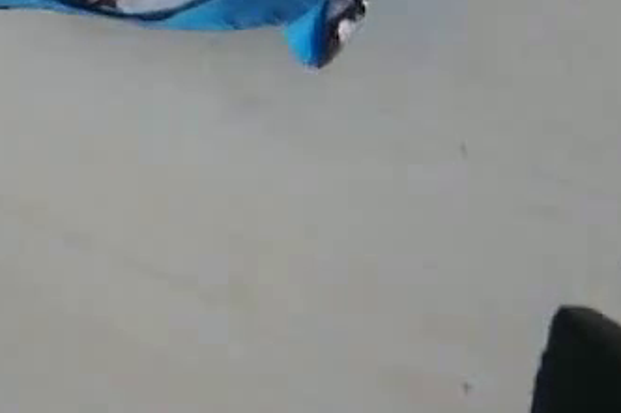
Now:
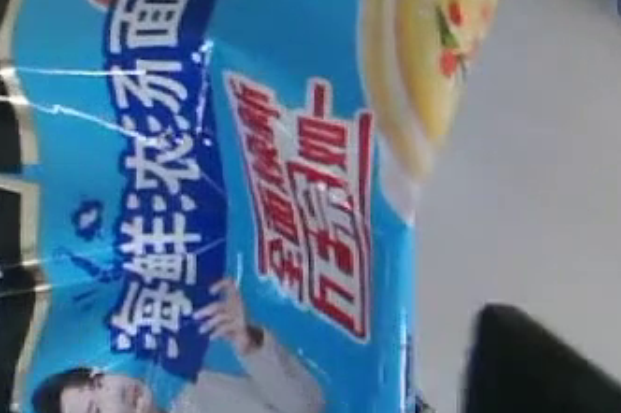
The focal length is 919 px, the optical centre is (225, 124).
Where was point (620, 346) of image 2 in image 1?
out of view
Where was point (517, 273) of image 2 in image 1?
[583, 68]
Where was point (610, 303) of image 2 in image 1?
out of view
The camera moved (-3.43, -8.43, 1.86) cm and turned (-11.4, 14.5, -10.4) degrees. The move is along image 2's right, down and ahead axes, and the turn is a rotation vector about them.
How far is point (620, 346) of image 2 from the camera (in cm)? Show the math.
Same point in image 1: out of view, so can't triangulate
Depth ≈ 21.2 cm
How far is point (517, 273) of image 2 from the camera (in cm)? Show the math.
Same point in image 1: (583, 68)
Lens distortion: small
Without the rotation = (583, 68) rotated by (11.4, -14.5, 10.4) degrees = (361, -67)
Shift in y = -67 - 273 = -340 px
Pixels from centre = -67 - 124 = -191 px
Depth = (focal length * move down - pixels from centre * move ahead) / shift = (919 * (-8.43) - (-191) * 1.86) / (-340) = (-7747.17 - (-355.26)) / (-340) = -7391.91 / (-340) = 21.7 cm
